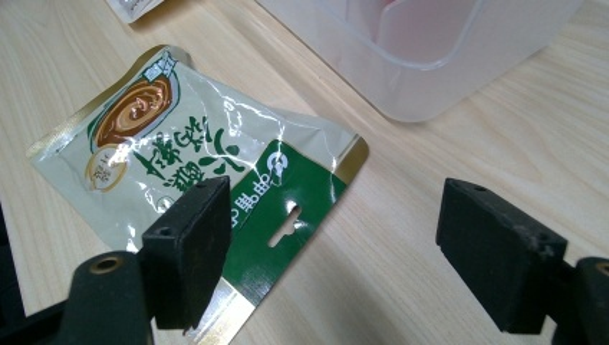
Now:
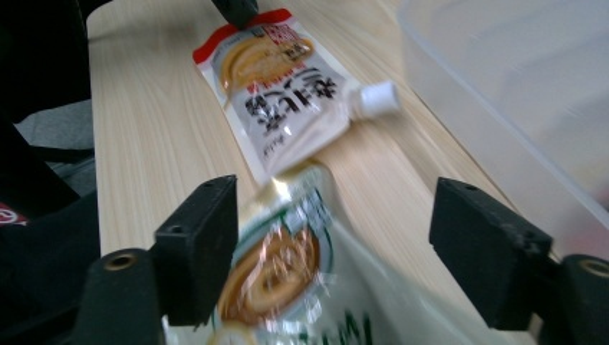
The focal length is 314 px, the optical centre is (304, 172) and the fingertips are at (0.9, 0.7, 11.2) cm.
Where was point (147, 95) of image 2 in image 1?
[24, 29]
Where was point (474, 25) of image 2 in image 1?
out of view
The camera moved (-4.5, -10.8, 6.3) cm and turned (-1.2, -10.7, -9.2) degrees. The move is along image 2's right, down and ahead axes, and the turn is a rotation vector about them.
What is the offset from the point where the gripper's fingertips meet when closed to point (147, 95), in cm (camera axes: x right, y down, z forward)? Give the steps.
Same point in image 1: (24, 29)
Lens distortion: small
Without the rotation = (24, 29) rotated by (1.2, 10.7, 9.2) degrees = (135, 6)
Shift in y = 6 − 95 = -89 px
Pixels from centre = 6 − 172 = -166 px
Depth = (focal length × move down − pixels from centre × move ahead) ÷ shift = (314 × (-10.8) − (-166) × 6.3) ÷ (-89) = (-3391.2 − (-1045.8)) ÷ (-89) = -2345.4 ÷ (-89) = 26.4 cm
Right of the camera ≈ -13.4 cm
Down from the camera ≈ -6.5 cm
From the fingertips = (right, down, depth) − fingertips = (-13.4, -6.5, 26.4) − (0.9, 0.7, 11.2) = (-14.3, -7.2, 15.2) cm
Between the fingers? no
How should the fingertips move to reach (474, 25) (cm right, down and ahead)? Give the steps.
Same point in image 1: out of view, so can't triangulate
Depth ≈ 16.4 cm
Right of the camera ≈ 9.0 cm
Down from the camera ≈ -7.8 cm
From the fingertips = (right, down, depth) − fingertips = (9.0, -7.8, 16.4) − (0.9, 0.7, 11.2) = (8.1, -8.5, 5.2) cm
Between the fingers? no
